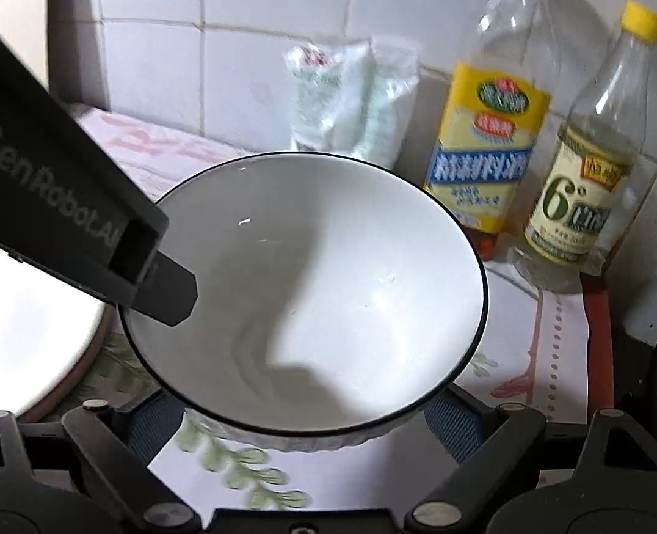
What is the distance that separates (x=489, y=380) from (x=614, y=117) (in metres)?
0.212

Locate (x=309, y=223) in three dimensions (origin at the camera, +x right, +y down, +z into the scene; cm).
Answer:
(-0.7, -1.7, 17.6)

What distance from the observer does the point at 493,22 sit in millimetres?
281

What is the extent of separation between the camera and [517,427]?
8.3 cm

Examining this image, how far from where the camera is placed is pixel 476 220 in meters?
0.360

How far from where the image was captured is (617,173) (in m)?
0.284

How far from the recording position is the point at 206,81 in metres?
0.447

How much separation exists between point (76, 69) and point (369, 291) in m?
0.547

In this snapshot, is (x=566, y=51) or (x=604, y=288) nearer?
(x=566, y=51)

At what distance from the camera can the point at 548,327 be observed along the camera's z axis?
0.334m

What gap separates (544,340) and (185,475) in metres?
0.274

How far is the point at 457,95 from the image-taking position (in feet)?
0.999

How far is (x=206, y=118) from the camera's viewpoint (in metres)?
0.475

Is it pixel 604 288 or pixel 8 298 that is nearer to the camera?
pixel 8 298

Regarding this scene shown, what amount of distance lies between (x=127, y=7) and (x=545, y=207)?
0.473 meters

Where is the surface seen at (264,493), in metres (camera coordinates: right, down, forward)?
(-0.033, 0.121, 0.220)

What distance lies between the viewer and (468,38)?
1.072ft

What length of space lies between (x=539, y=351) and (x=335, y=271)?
0.726 feet

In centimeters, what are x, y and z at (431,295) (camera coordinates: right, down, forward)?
(3.5, 0.9, 15.1)

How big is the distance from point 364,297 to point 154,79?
1.414 feet

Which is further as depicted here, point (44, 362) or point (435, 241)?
point (44, 362)

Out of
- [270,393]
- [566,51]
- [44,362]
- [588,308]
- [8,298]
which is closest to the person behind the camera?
[270,393]

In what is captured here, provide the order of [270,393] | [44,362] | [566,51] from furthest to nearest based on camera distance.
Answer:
[566,51]
[44,362]
[270,393]
